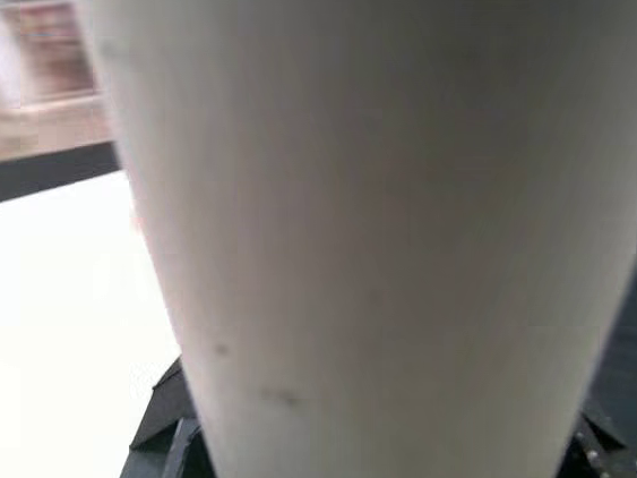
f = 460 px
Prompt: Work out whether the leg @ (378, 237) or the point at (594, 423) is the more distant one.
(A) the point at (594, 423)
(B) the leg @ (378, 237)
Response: A

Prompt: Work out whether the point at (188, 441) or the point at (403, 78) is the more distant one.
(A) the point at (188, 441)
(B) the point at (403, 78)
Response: A

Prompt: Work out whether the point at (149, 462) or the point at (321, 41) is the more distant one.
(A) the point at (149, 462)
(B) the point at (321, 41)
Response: A

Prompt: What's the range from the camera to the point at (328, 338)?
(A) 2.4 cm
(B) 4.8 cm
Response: B

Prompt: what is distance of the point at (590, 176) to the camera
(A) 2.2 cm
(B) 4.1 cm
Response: B

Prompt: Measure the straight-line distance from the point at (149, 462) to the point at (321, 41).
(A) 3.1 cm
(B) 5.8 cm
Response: B

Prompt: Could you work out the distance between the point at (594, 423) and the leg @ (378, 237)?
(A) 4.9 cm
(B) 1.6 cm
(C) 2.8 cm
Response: A

